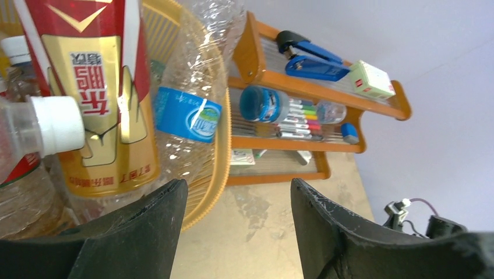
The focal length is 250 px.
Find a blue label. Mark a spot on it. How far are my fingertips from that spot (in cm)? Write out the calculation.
Where the fingertips would meet: at (238, 182), depth ≈ 14.8 cm
Blue label: at (187, 114), depth ≈ 21.9 cm
Ahead = object depth - fingertip depth = 21.9 - 14.8 = 7.1 cm
Right of the fingertips ≈ -4.7 cm
Down from the fingertips ≈ -4.8 cm
Distance = sqrt(ahead^2 + right^2 + down^2) = sqrt(7.1^2 + (-4.7)^2 + (-4.8)^2) = 9.8 cm
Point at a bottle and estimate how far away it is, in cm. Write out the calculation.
Position in the image: (193, 87)
Opposite edges: (160, 85), (221, 102)
Apparent size = sqrt((221 - 160)^2 + (102 - 85)^2) = 63 px
True size ≈ 5.8 cm
Depth = focal length * true size / apparent size = 250 * 5.8 / 63 = 23.0 cm
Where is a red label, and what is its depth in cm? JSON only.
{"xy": [30, 162], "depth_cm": 16.9}
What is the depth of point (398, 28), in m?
0.52
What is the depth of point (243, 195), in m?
0.60
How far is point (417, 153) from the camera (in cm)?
83.0
